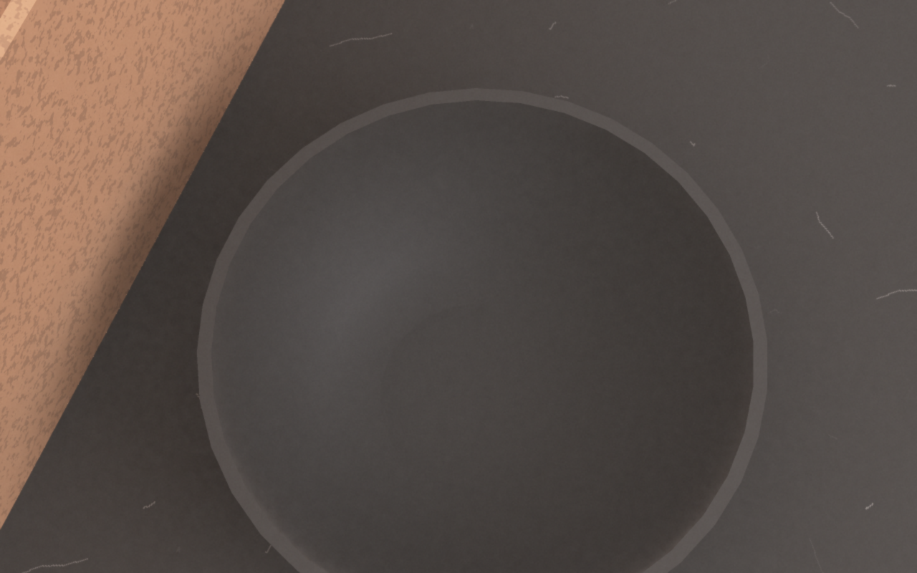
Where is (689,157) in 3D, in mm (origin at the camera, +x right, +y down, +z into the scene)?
(59, -33, 392)

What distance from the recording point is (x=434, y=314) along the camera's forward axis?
374mm

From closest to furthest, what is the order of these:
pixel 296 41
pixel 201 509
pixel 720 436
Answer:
pixel 720 436 < pixel 201 509 < pixel 296 41

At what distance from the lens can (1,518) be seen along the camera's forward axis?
0.36 m

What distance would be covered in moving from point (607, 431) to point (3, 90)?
16.3 centimetres

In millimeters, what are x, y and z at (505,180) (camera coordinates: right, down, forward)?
(11, -25, 367)

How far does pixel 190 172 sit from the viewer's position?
388 millimetres

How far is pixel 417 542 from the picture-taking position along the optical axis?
35.1cm

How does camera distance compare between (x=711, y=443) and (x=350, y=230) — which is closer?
(x=711, y=443)

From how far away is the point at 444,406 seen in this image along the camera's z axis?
14.42 inches

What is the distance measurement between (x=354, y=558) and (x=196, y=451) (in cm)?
5.3

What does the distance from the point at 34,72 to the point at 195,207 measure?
108 mm

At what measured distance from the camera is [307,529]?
0.34 m

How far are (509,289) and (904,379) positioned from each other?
0.322ft

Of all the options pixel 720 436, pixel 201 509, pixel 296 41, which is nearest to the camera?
pixel 720 436

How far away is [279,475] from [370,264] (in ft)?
0.19

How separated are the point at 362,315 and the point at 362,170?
0.121 ft

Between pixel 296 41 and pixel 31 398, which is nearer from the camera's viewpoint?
pixel 31 398

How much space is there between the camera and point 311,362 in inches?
14.28

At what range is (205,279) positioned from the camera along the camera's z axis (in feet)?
1.25

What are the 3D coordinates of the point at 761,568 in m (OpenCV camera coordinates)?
(0.071, 0.066, 0.359)

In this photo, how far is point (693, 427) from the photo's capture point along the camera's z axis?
347 millimetres

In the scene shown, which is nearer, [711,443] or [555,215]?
[711,443]
